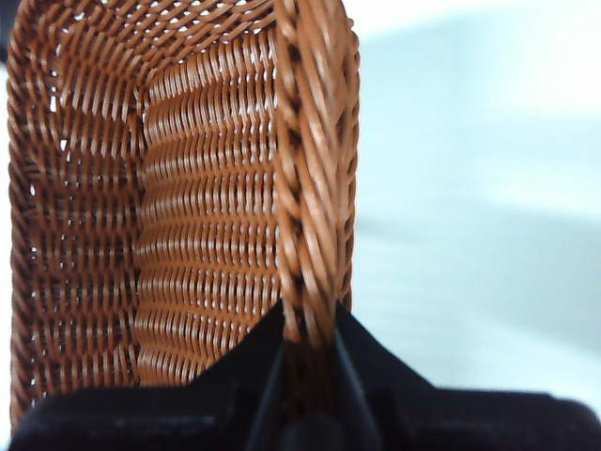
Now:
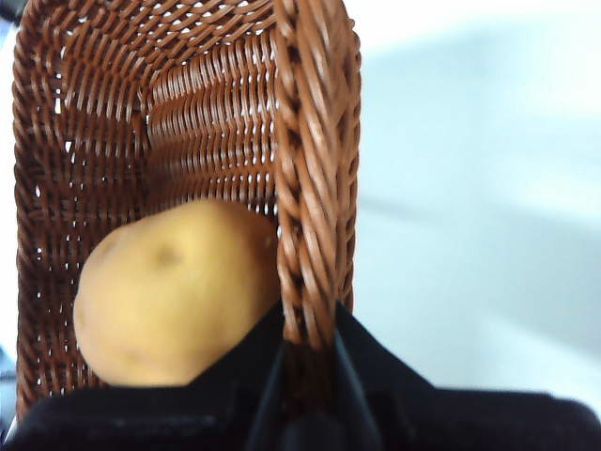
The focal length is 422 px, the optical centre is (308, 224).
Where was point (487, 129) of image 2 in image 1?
[365, 143]
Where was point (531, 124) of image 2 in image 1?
[399, 137]
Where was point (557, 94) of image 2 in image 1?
[418, 109]
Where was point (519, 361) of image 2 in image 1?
[399, 346]
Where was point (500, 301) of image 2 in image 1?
[382, 294]
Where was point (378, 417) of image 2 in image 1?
on the gripper
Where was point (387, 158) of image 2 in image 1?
hidden
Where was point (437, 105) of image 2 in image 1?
hidden
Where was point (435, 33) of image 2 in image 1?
hidden
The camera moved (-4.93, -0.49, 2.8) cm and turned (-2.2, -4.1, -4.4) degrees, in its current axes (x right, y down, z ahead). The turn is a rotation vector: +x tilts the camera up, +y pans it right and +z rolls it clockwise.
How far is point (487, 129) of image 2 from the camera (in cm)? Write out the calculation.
Match in image 1: (365, 143)
Lens distortion: small
With the camera's turn undone = (365, 143) rotated by (2.2, 4.1, 4.4) degrees = (404, 131)
Parallax in x = 404 − 487 = -83 px
Pixels from centre = 404 − 308 = 96 px
Depth = (focal length × move right − pixels from centre × move ahead) ÷ parallax = (422 × (-4.93) − 96 × 2.8) ÷ (-83) = (-2080.46 − 268.8) ÷ (-83) = -2349.26 ÷ (-83) = 28.3 cm
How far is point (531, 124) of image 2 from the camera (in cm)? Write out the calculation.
Match in image 1: (399, 137)
Lens distortion: small
With the camera's turn undone = (399, 137) rotated by (2.2, 4.1, 4.4) degrees = (439, 127)
Parallax in x = 439 − 531 = -92 px
Pixels from centre = 439 − 308 = 131 px
Depth = (focal length × move right − pixels from centre × move ahead) ÷ parallax = (422 × (-4.93) − 131 × 2.8) ÷ (-92) = (-2080.46 − 366.8) ÷ (-92) = -2447.26 ÷ (-92) = 26.6 cm
